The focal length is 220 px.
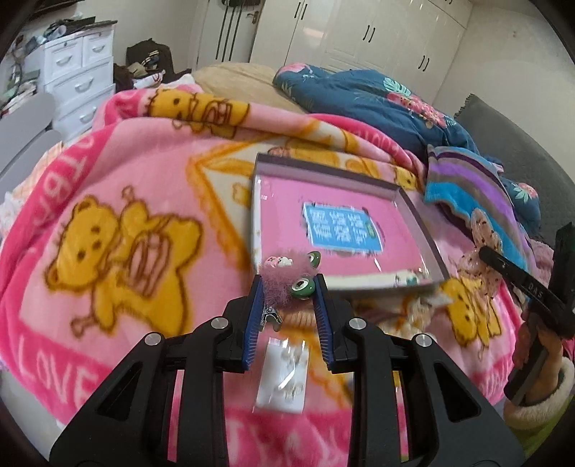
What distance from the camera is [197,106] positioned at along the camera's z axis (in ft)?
1.167

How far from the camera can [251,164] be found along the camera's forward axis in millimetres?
379

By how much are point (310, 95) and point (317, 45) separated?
201.9 centimetres

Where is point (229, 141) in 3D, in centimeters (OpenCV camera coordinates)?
(-11.7, -17.6, 41.0)

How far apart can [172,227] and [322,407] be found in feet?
0.866

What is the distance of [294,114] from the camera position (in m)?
0.438

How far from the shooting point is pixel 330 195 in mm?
384

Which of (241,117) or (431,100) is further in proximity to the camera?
(431,100)

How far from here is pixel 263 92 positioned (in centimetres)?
77.6

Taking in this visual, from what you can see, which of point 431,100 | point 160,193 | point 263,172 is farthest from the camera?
point 431,100

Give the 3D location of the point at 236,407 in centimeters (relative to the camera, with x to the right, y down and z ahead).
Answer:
(-4.4, 15.3, 14.1)

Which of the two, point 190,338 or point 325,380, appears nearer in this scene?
point 190,338

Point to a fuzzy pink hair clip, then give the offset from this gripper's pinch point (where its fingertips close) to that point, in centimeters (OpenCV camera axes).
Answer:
(283,282), offset (-0.2, -0.6, -1.3)

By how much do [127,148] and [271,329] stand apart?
345 mm

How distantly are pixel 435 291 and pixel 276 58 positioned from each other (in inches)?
105.98

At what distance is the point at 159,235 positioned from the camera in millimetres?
238

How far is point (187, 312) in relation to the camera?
0.190m

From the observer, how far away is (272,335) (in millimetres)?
202
